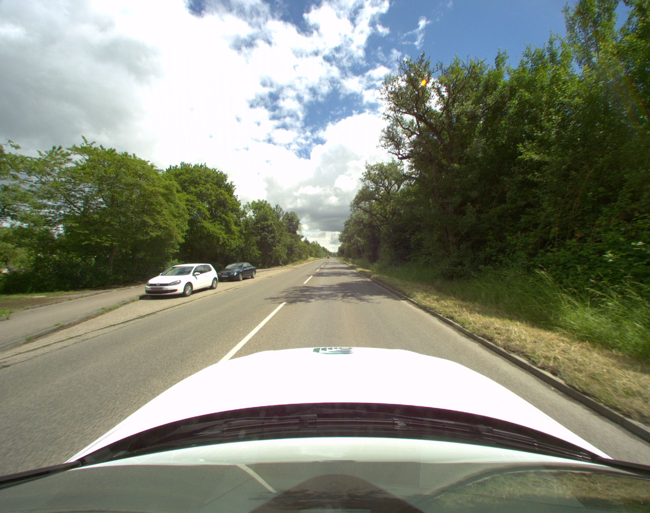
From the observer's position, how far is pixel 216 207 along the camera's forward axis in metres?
32.8

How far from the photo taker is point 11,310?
7393 mm

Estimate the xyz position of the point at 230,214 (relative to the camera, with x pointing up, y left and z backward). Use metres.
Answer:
(5.67, 13.93, -34.35)

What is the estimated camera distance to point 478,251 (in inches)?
402

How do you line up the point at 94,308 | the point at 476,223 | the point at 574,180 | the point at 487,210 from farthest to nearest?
the point at 476,223
the point at 487,210
the point at 94,308
the point at 574,180

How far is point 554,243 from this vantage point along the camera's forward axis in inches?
300

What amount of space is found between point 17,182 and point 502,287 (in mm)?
26826

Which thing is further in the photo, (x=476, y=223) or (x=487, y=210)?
(x=476, y=223)

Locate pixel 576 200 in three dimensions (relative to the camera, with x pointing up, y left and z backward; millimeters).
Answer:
(1499, -6827, -6728)

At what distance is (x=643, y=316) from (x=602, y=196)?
4.29m

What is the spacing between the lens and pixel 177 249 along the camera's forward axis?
29.8 metres

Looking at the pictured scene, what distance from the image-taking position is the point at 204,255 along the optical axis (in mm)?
37767

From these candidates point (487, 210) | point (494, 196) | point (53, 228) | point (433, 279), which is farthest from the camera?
point (53, 228)

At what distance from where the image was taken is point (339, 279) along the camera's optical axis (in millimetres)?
16141

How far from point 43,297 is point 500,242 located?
81.5 ft

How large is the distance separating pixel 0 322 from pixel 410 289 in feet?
39.8

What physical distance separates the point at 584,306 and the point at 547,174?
4341 millimetres

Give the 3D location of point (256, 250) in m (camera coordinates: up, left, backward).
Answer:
(0.90, 14.89, -49.44)

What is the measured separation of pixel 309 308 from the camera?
714cm

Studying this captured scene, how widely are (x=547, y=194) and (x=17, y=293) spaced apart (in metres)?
29.7

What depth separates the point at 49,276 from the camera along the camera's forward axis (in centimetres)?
1738

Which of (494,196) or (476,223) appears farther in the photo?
(494,196)

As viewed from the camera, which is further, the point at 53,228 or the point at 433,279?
the point at 53,228
